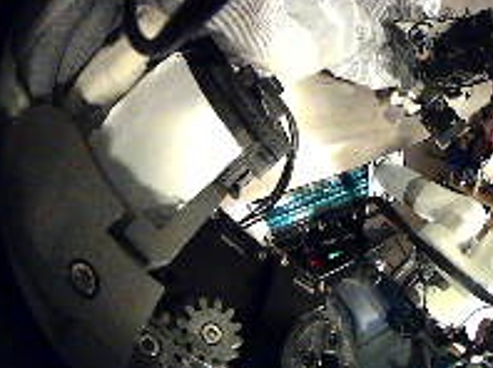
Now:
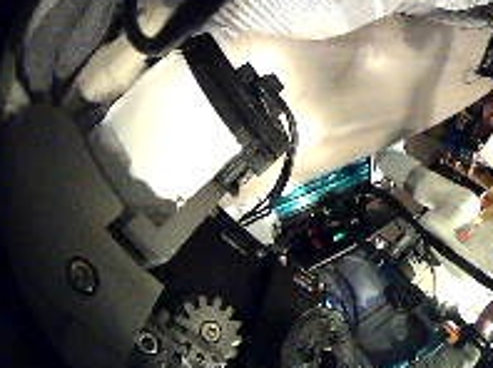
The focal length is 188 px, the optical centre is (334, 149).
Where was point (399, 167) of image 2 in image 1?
[398, 181]
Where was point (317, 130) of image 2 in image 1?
[309, 134]
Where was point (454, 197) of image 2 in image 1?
[456, 207]
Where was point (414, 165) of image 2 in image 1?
[413, 177]
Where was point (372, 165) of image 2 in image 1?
[370, 178]
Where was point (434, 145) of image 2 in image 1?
[436, 165]
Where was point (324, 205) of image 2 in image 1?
[320, 219]
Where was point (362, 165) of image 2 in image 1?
[359, 179]
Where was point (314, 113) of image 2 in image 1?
[306, 116]
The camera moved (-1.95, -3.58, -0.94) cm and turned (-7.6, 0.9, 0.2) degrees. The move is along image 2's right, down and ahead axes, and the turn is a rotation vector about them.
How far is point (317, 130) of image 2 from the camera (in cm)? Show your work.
Match in image 1: (309, 134)
Lens distortion: small
Without the rotation = (309, 134) rotated by (7.6, -0.9, -0.2) degrees = (305, 109)
Shift in y = 109 - 130 = -21 px
Pixels from centre = 109 - 149 = -40 px
Depth = (focal length * move down - pixels from centre * move ahead) / shift = (188 * (-3.58) - (-40) * (-0.94)) / (-21) = (-673.04 - 37.6) / (-21) = -710.64 / (-21) = 33.8 cm
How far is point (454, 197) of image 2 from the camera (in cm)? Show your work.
Match in image 1: (456, 207)
Lens distortion: too large to triangulate
Estimated depth ≈ 39.9 cm
